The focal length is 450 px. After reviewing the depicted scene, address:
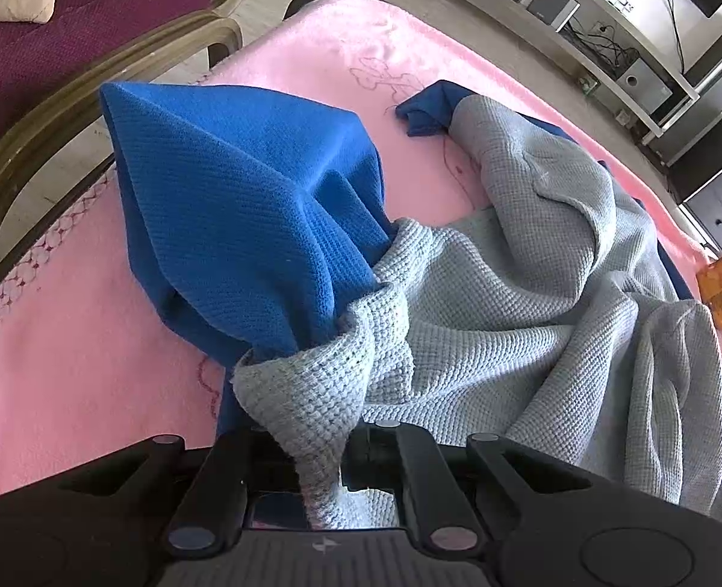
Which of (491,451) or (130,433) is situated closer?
(491,451)

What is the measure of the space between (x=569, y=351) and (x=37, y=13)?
32.5 centimetres

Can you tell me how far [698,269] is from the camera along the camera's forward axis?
46.7cm

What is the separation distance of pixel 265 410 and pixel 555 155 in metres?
0.300

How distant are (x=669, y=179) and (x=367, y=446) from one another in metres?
2.585

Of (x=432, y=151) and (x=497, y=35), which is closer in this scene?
(x=432, y=151)

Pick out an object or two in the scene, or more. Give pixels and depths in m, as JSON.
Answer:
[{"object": "garment", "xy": [533, 298], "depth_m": 0.239}]

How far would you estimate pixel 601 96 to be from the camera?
192.6cm

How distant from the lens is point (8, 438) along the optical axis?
12.6 cm

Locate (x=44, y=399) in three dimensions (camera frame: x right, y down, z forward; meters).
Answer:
(-0.123, 0.041, 0.141)

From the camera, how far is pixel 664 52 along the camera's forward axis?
1.657m

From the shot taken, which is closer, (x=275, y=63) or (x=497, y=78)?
(x=275, y=63)

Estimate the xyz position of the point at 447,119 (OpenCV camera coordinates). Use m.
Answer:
(0.070, -0.138, 0.334)

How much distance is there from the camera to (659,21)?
1.560 metres

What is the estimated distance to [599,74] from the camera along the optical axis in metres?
1.774

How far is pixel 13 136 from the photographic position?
0.537ft

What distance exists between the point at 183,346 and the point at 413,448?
122 mm

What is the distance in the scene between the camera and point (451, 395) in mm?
192
